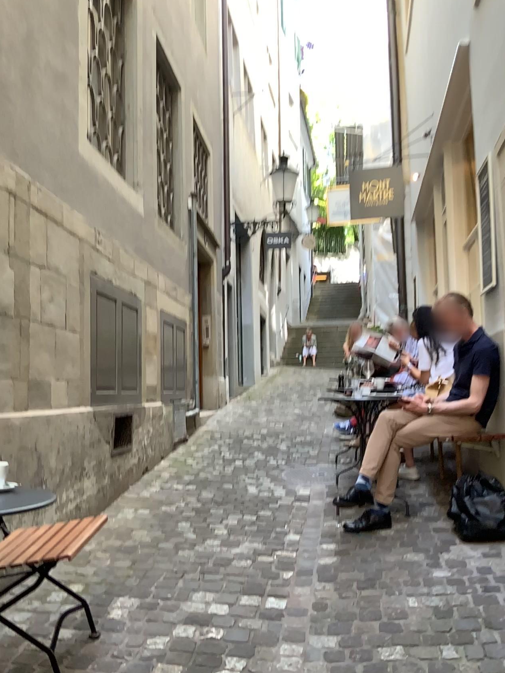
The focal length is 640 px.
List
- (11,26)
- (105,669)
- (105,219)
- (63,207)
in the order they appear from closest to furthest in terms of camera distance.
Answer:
1. (105,669)
2. (11,26)
3. (63,207)
4. (105,219)

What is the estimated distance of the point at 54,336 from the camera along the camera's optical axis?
3.57 metres

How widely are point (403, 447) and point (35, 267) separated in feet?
7.53

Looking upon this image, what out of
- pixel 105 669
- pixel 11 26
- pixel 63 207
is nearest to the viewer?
pixel 105 669

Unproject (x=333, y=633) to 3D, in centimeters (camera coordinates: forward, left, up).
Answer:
(251, -32, -117)

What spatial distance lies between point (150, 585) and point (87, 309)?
5.97 feet

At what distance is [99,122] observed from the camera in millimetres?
4605

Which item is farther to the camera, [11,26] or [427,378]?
[427,378]

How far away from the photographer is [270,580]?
3.07 metres

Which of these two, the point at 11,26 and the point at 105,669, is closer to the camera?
the point at 105,669

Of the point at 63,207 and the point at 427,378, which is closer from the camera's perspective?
the point at 63,207

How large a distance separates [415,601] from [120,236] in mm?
3324

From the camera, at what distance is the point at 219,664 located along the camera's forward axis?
231 centimetres

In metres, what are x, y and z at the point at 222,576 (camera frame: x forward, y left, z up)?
(3.10, 0.15, -1.17)

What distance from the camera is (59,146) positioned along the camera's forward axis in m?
3.81

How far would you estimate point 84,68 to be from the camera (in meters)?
4.22

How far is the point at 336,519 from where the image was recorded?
386cm

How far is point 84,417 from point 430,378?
2490mm

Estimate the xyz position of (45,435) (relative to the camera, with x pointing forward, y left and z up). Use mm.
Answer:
(3404, 1100, -526)

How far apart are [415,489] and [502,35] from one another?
2.85m

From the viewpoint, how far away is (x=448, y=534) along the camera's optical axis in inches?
137

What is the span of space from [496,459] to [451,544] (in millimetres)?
676

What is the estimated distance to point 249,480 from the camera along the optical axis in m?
4.96
